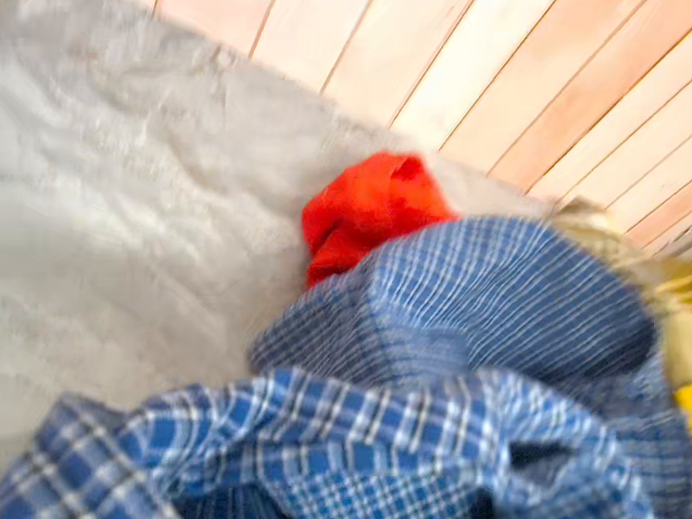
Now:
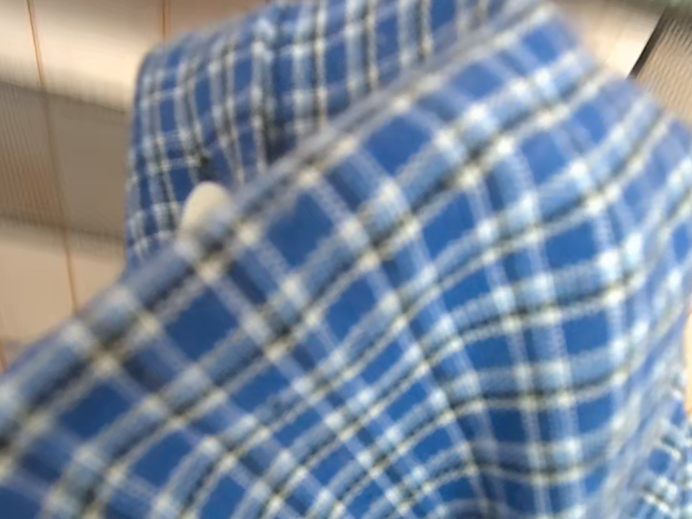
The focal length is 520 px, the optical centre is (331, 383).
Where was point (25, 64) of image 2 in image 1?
out of view
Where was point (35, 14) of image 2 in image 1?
out of view
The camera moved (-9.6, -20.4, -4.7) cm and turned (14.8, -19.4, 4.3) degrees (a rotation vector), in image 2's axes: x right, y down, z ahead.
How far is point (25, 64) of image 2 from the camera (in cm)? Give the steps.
Same point in image 1: out of view, so can't triangulate
Depth by eye ≈ 27.6 cm
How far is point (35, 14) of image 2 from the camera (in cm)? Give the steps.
Same point in image 1: out of view, so can't triangulate
Depth by eye ≈ 26.0 cm
